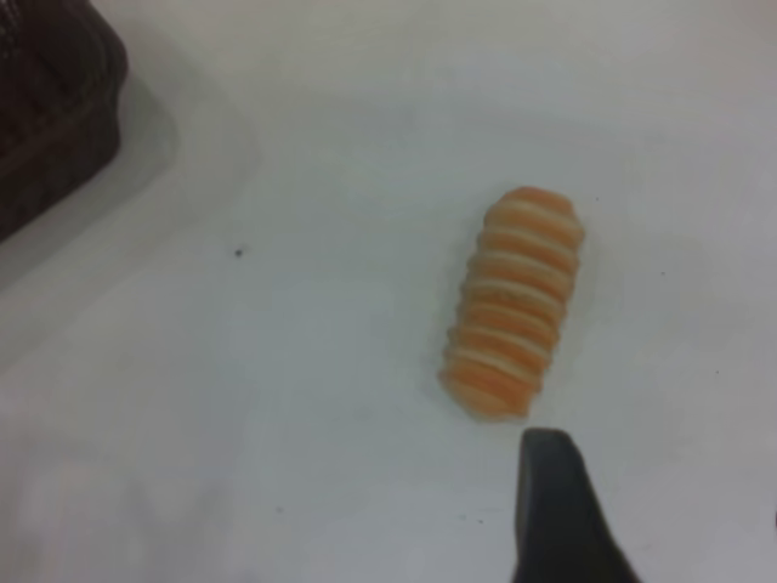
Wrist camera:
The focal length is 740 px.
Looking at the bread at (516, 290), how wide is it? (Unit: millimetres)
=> approximately 62 mm
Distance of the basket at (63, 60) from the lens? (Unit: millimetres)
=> approximately 513 mm
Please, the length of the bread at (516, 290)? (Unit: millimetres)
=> approximately 146 mm
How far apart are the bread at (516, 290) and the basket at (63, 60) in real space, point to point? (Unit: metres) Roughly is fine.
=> approximately 0.35 m
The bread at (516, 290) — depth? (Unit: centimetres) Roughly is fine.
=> approximately 42 cm
